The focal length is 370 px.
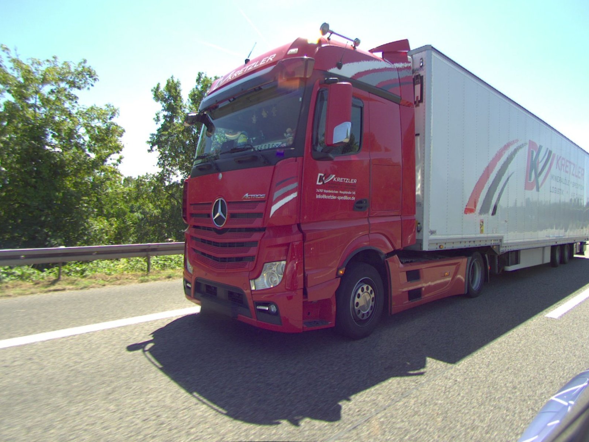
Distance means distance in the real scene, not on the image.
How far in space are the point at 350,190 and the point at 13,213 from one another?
12241mm

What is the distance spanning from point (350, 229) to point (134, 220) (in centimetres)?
1779

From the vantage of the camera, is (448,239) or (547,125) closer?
(448,239)

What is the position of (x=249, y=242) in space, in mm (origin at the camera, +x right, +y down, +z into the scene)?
(-639, 296, 5195)

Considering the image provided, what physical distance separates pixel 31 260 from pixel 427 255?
7.56 m

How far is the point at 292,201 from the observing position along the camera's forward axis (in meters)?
4.37

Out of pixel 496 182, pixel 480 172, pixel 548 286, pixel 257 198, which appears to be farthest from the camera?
pixel 548 286

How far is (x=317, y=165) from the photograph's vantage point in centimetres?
417

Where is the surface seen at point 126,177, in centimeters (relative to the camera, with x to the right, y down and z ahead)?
(-713, -178, 1504)

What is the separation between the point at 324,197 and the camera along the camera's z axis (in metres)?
4.15

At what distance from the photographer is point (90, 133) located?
40.4ft

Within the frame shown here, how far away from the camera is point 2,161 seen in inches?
507

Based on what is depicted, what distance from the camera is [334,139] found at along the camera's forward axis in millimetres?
4265

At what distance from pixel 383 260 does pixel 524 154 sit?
5.95m

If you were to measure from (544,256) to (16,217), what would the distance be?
1598 cm

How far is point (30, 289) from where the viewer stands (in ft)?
21.9

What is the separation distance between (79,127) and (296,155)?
36.5 feet

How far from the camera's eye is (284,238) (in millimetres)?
4447

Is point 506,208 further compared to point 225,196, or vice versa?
point 506,208

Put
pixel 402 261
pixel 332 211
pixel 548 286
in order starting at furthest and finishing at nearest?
1. pixel 548 286
2. pixel 402 261
3. pixel 332 211

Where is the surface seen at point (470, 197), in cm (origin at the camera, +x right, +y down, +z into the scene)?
(309, -40, 668)

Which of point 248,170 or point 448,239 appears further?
point 448,239

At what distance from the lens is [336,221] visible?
436 cm
